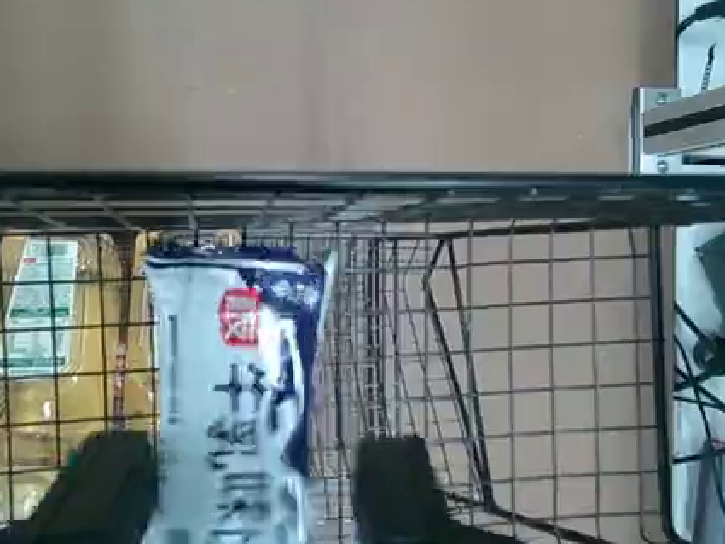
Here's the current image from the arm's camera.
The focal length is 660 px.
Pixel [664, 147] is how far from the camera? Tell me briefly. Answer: Close to 578 mm.
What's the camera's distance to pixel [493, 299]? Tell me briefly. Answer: About 577 mm.
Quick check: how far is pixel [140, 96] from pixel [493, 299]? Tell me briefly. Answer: Around 336 mm.
